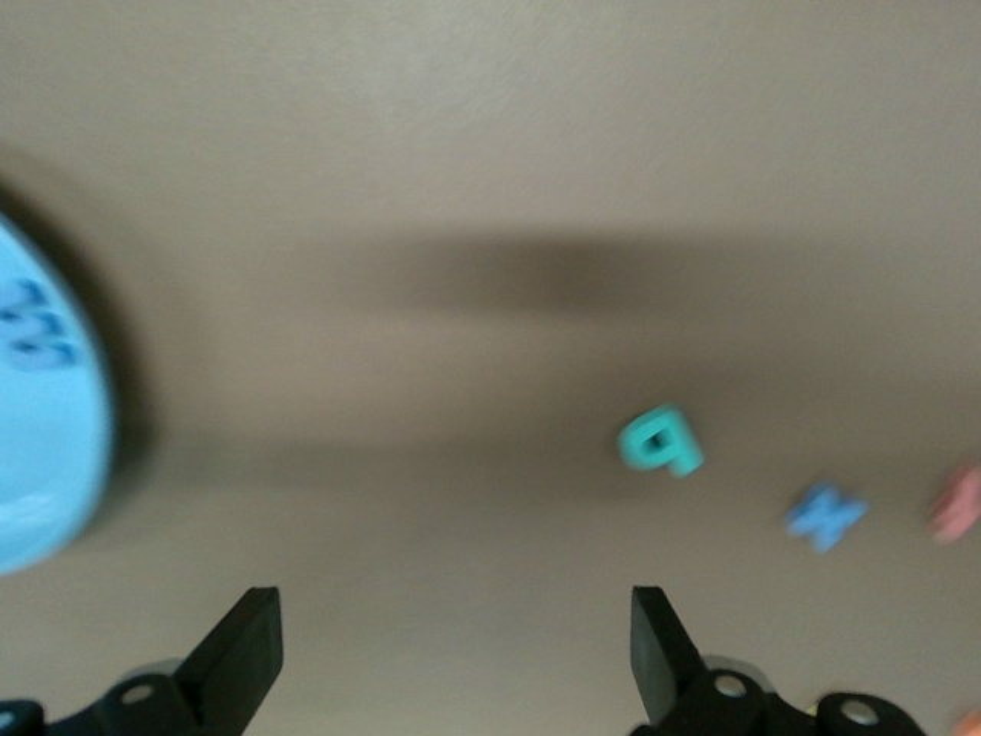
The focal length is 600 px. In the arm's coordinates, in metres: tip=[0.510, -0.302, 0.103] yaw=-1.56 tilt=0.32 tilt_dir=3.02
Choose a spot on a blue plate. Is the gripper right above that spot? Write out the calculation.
Blue plate: at (55, 397)
Where the gripper would land: (481, 420)
Gap right in the picture ≈ -0.184 m
Gap up in the picture ≈ 0.016 m
Picture right, in the arm's axes = (cos(yaw), sin(yaw)) = (cos(-1.56), sin(-1.56)) = (0.011, -1.000)
Picture up, in the arm's axes = (-sin(yaw), cos(yaw)) = (1.000, 0.011)
Move = gap right × picture right + gap up × picture up = -0.184 × (0.011, -1.000) + 0.016 × (1.000, 0.011) = (0.014, 0.184) m
Target = tip + move = (0.510, -0.302) + (0.014, 0.184) = (0.524, -0.118) m
Length of the move = √(0.014² + 0.184²) = 0.185 m
Lined up (within 0.02 m)? 0.185 ≥ 0.02, so no
